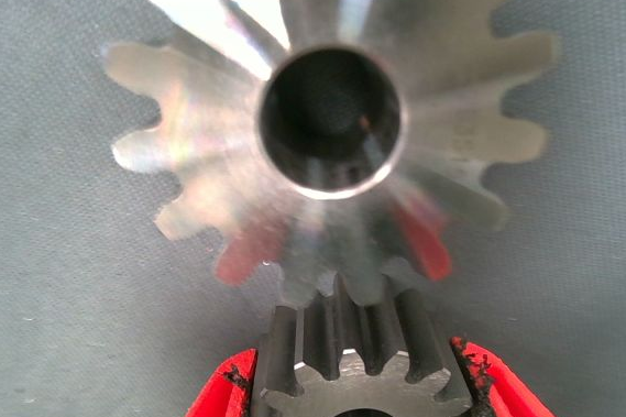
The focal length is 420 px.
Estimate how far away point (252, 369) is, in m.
0.085
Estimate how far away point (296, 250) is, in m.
0.075
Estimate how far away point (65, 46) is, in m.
0.068
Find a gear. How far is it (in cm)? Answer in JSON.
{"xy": [335, 124], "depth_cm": 6.8}
